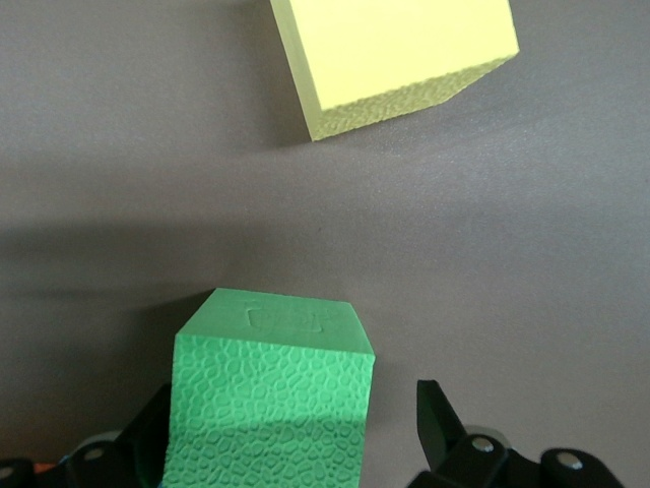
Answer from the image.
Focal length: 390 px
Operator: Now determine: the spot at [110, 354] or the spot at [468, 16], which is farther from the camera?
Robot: The spot at [110, 354].
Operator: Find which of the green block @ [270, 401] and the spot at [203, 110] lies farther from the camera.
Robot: The spot at [203, 110].
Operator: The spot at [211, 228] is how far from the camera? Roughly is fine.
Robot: 17 centimetres.
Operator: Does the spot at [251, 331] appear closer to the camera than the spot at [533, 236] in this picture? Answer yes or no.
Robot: Yes.
